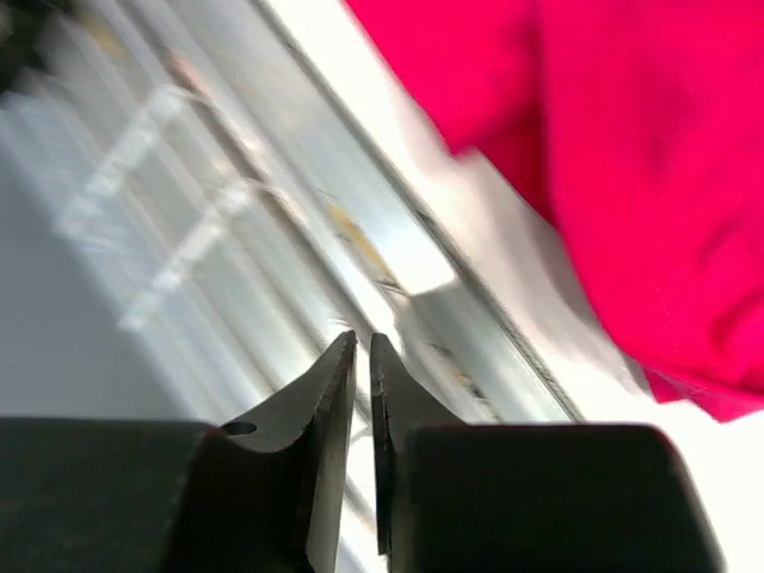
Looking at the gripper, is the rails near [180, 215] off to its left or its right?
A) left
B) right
A) left
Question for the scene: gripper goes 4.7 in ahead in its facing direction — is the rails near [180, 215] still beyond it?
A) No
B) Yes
A) No
